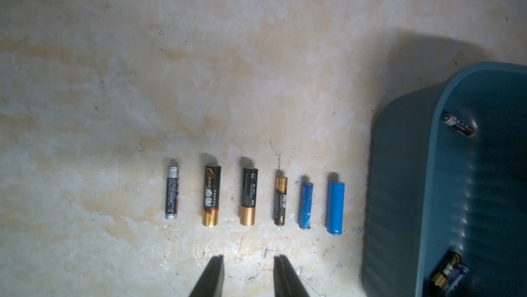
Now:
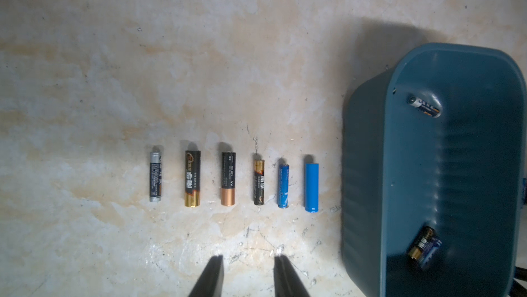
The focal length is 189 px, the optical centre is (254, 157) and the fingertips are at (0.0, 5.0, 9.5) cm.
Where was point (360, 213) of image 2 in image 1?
[384, 235]
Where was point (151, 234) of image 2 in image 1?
[165, 252]
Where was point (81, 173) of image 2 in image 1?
[94, 186]
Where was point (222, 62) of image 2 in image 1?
[247, 71]
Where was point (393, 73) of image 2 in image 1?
[442, 91]
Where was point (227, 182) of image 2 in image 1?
[248, 201]
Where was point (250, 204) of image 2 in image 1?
[270, 223]
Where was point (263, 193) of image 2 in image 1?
[285, 212]
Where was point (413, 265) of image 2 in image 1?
[436, 293]
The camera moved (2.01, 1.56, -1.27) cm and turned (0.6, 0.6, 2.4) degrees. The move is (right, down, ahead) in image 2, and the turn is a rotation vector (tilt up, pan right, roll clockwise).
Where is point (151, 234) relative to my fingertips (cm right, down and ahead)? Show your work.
In image 1: (165, 252)
Lens distortion: small
With the camera's turn undone = (165, 252) rotated by (-0.6, -0.6, -2.4) degrees = (166, 259)
Parallax in y = 259 - 234 = 25 px
Pixels from centre = 259 - 157 = 102 px
Depth = (focal length · move down - pixels from centre · move ahead) / parallax = (189 · 1.56 - 102 · (-1.27)) / 25 = (294.84 - (-129.54)) / 25 = 424.38 / 25 = 17.0 cm
Right of the camera ≈ -9.2 cm
Down from the camera ≈ 6.5 cm
From the fingertips = (right, down, depth) - fingertips = (-9.2, 6.5, 17.0) - (0.0, 5.0, 9.5) = (-9.2, 1.5, 7.5) cm
Between the fingers? no
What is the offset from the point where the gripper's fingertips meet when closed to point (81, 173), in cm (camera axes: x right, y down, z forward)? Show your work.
In image 1: (94, 186)
Lens distortion: small
With the camera's turn undone = (94, 186) rotated by (-0.6, -0.6, -2.4) degrees = (92, 195)
Parallax in y = 195 - 173 = 22 px
Pixels from centre = 195 - 157 = 38 px
Depth = (focal length · move down - pixels from centre · move ahead) / parallax = (189 · 1.56 - 38 · (-1.27)) / 22 = (294.84 - (-48.26)) / 22 = 343.1 / 22 = 15.6 cm
Right of the camera = (x - centre x) · depth / focal length = (81 - 254) · 15.6 / 189 = -14.3 cm
Down from the camera = (y - centre y) · depth / focal length = (173 - 157) · 15.6 / 189 = 1.3 cm
From the fingertips = (right, down, depth) - fingertips = (-14.3, 1.3, 15.6) - (0.0, 5.0, 9.5) = (-14.3, -3.7, 6.1) cm
Between the fingers? no
